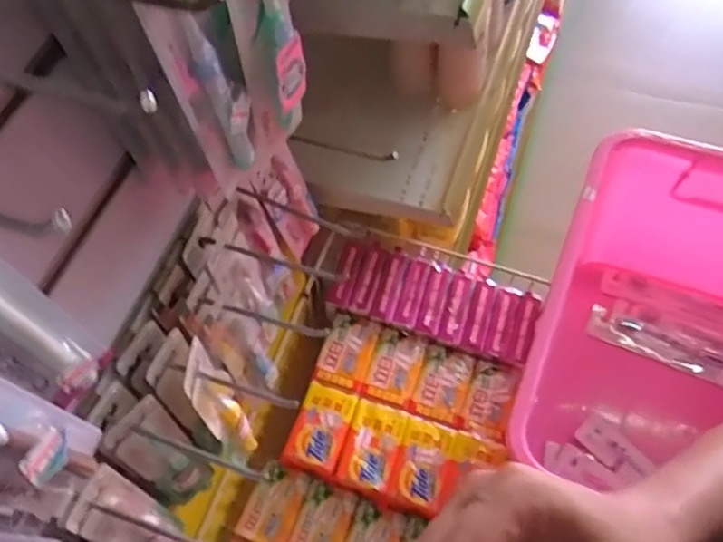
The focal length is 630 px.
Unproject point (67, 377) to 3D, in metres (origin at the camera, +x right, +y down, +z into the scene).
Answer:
(-0.169, 0.061, 0.361)

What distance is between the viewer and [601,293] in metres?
1.124

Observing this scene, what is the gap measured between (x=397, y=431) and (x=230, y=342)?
1.086ft

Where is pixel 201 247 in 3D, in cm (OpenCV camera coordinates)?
(-14.3, -2.1, 56.0)

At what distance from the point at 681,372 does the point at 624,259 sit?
20.9cm

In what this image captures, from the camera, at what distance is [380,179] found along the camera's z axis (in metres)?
0.783

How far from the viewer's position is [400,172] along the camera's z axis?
790 millimetres

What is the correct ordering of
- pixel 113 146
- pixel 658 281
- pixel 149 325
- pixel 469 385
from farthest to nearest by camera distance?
pixel 658 281 > pixel 469 385 > pixel 149 325 > pixel 113 146

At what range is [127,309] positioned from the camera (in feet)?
1.624

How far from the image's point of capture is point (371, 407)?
2.807ft

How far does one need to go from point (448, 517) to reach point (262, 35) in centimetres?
30.0

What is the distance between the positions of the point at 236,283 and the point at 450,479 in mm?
404

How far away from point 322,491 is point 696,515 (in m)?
0.612

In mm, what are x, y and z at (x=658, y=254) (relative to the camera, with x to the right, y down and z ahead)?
(496, -28, 1049)

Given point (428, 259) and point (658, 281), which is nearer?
point (428, 259)

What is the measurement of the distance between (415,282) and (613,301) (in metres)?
0.392

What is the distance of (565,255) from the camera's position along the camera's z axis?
3.595 feet

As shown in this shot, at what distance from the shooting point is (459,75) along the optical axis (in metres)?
0.806

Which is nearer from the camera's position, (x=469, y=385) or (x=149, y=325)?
(x=149, y=325)

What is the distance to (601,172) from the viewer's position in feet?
3.113

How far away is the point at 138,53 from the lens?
1.106 ft

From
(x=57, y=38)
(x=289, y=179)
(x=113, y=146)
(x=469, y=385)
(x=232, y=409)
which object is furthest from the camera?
(x=469, y=385)

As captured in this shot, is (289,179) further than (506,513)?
Yes
